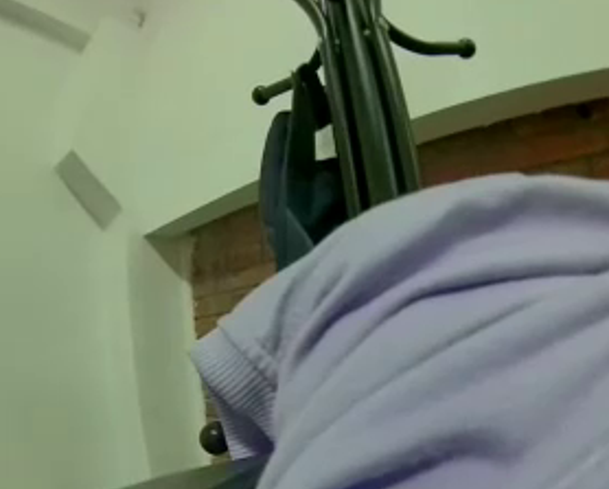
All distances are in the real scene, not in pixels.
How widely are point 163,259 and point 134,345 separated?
25.9 cm

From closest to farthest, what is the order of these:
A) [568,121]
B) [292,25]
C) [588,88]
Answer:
[588,88] → [568,121] → [292,25]

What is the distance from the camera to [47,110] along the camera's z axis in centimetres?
84.0

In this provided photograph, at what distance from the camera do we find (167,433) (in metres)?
0.76

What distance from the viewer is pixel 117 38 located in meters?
1.05

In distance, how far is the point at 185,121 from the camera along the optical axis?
2.762ft

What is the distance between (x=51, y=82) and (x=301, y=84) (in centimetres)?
104.5

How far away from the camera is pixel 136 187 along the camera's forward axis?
0.92 meters

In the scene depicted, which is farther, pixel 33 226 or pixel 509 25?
pixel 33 226

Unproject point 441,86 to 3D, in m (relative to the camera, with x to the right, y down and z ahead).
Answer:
(0.216, -0.260, 0.497)

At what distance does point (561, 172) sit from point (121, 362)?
107.3cm

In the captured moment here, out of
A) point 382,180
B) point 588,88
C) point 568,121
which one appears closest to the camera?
point 382,180

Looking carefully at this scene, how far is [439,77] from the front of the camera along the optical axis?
50.1 centimetres

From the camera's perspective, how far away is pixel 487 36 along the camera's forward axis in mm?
467

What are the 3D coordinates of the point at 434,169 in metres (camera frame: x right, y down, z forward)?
(0.252, -0.151, 0.623)

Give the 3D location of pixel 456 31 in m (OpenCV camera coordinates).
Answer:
(0.250, -0.369, 0.496)

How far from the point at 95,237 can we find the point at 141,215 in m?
0.16

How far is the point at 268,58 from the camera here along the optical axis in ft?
2.35

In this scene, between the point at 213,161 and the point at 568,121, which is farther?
the point at 213,161

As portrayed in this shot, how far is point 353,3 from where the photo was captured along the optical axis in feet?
0.80

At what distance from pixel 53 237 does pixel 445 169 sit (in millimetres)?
972

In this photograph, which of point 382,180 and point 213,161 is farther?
point 213,161

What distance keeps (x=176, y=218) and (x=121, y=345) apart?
365mm
